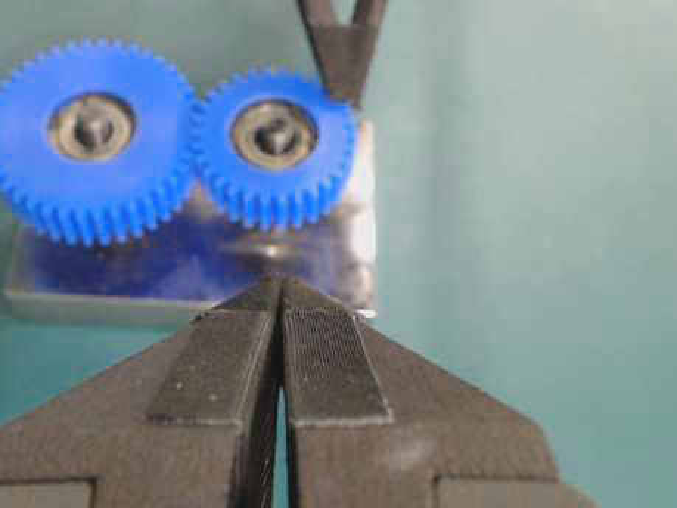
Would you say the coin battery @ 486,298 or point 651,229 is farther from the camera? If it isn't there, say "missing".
missing
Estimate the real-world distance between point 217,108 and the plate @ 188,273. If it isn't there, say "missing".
68mm.
